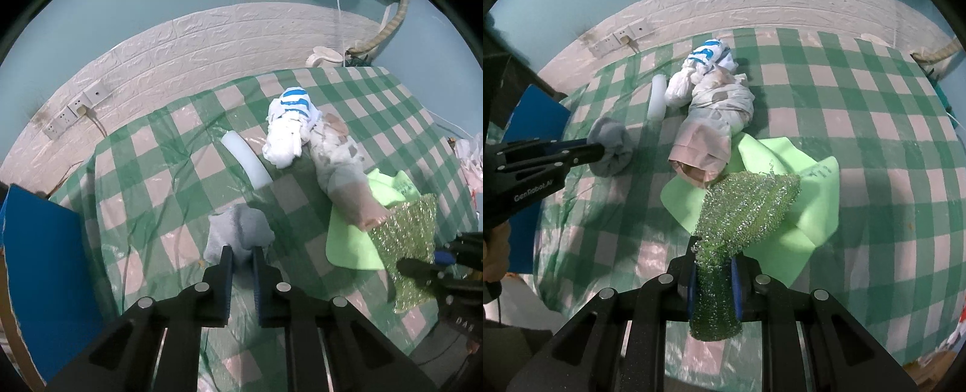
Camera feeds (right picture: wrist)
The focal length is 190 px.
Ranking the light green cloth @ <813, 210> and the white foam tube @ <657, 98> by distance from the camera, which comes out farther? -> the white foam tube
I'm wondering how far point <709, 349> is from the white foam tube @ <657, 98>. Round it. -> 26 centimeters
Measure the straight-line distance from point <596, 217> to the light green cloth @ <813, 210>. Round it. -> 21 centimeters
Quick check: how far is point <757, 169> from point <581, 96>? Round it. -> 36 centimeters
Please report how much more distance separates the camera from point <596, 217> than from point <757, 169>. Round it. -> 4 centimeters
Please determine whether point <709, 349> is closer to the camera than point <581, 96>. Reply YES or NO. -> YES
